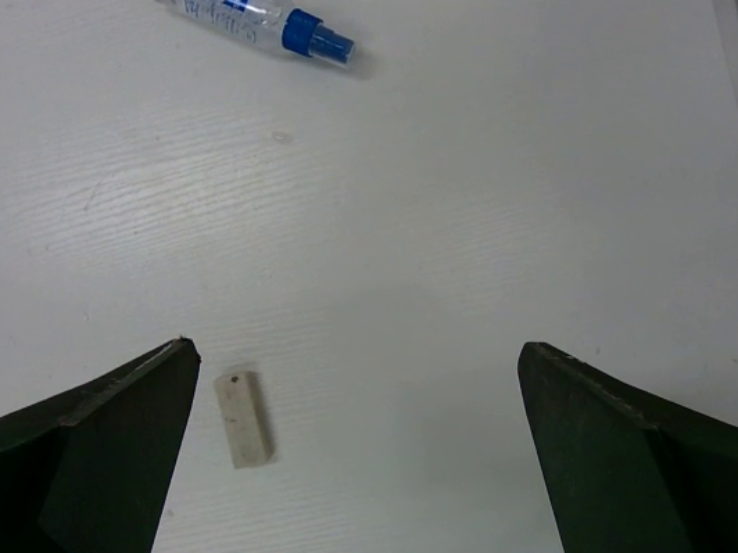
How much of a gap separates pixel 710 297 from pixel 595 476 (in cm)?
24.8

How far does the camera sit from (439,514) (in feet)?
1.021

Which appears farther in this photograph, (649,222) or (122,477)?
(649,222)

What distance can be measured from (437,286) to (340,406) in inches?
3.52

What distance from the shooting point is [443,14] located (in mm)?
315

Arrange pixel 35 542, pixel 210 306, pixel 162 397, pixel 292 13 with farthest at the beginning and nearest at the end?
pixel 210 306
pixel 292 13
pixel 162 397
pixel 35 542

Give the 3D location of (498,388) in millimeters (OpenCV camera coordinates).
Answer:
(73, 63, 309)

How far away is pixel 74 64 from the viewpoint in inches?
13.16

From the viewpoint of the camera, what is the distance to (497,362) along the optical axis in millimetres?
309

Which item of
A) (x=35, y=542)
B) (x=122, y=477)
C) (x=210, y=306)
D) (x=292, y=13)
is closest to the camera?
(x=35, y=542)

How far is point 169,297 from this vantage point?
327mm

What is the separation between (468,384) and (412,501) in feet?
0.244

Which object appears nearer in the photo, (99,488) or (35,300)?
(99,488)

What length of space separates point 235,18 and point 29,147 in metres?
0.157

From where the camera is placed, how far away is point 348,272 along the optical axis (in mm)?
318

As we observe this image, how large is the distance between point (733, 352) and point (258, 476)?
27.4 cm

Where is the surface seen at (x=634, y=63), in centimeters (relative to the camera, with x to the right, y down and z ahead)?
(14.8, -11.9, 30.5)

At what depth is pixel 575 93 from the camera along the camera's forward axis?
1.010ft

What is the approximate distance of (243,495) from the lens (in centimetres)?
32.1

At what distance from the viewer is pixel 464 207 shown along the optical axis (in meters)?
0.312

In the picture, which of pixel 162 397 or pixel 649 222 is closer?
pixel 162 397

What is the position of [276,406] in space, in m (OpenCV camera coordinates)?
(-0.054, 0.077, 0.320)

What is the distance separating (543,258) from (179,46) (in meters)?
0.251
